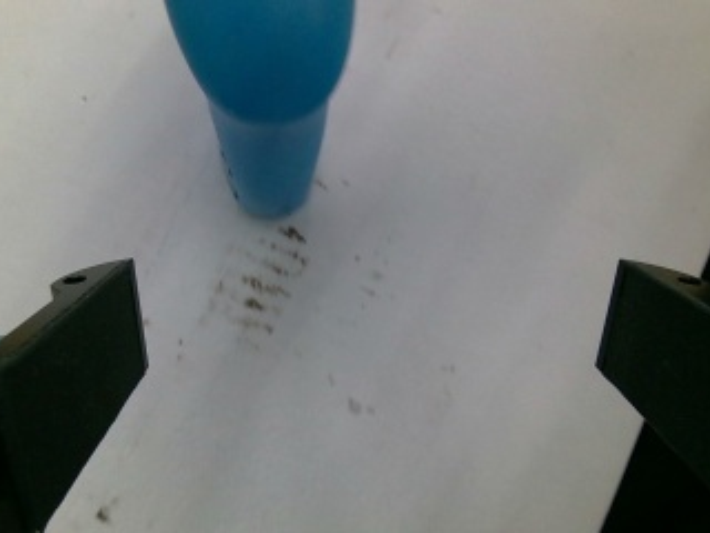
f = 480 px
pixel <61, 107> observed depth:
262 millimetres
deeper of pixel <593, 245> and pixel <14, 112>:
pixel <593, 245>
distance camera to pixel <500, 240>:
295 millimetres
direct distance pixel <373, 196>–pixel <593, 245>:
140 millimetres
